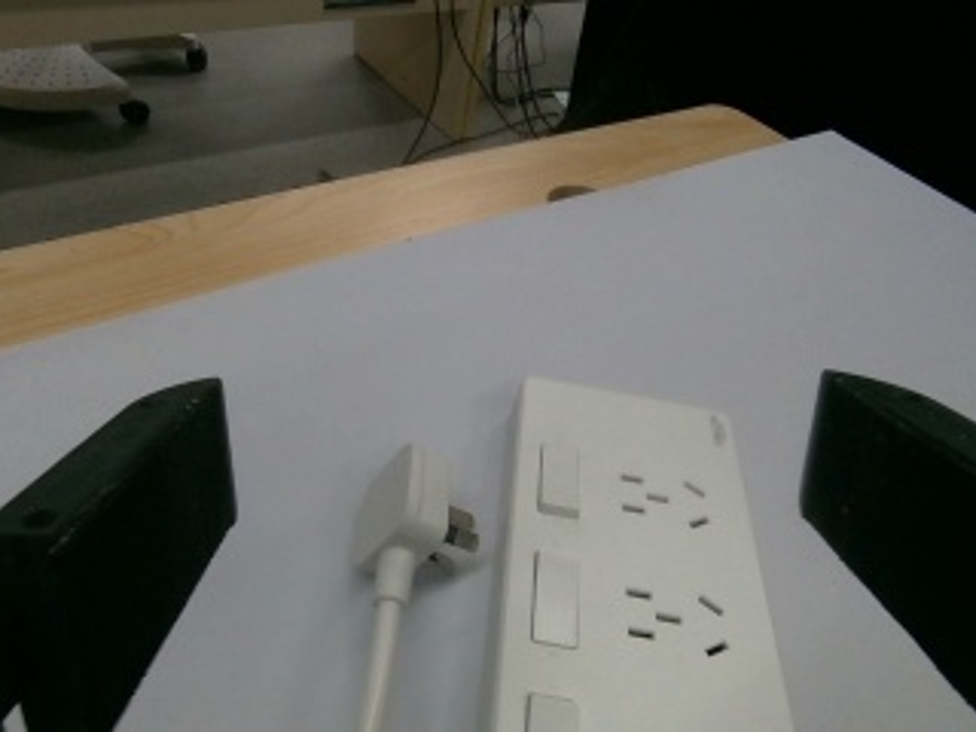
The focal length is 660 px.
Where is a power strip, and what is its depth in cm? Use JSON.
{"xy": [635, 623], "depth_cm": 20.0}
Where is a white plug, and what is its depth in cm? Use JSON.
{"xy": [410, 523], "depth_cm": 20.3}
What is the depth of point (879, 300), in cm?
37.9
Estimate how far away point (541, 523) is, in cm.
22.0
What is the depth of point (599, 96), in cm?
117.0
